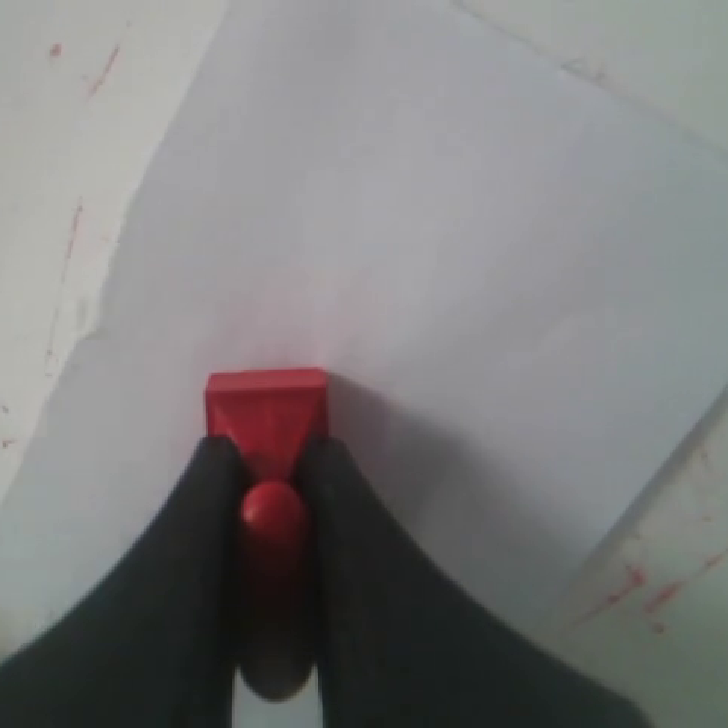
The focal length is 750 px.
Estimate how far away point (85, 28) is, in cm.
15.2
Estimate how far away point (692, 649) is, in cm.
12.9
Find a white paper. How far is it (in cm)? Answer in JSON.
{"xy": [417, 244], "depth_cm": 13.6}
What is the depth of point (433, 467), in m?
0.139
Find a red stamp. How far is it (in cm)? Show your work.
Position in the image: (266, 417)
Edges: (266, 370), (266, 696)
Span in pixels = 696 - 370 = 326 px
Physical span ~ 5.0 cm
Depth = focal length * physical span / span in pixels = 750 * 5.0 / 326 = 11.5 cm
